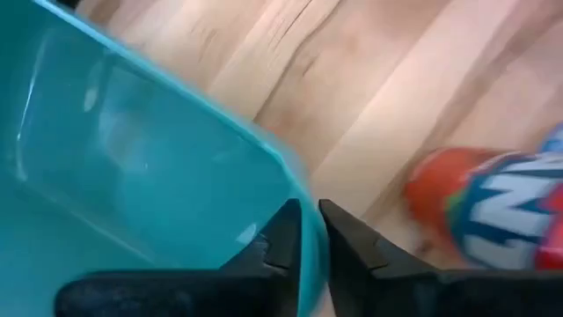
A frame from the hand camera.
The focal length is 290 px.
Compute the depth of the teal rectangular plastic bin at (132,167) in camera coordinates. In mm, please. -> About 182 millimetres from the camera.
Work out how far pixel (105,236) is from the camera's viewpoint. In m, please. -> Somewhere near 0.188 metres.
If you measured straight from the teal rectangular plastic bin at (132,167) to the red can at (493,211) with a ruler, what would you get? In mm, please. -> Straight line: 194 millimetres.
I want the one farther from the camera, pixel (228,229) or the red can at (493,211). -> The more distant is pixel (228,229).
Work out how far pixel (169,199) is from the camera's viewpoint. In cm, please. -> Roughly 18.3 centimetres.
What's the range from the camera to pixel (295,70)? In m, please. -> About 0.179 metres.
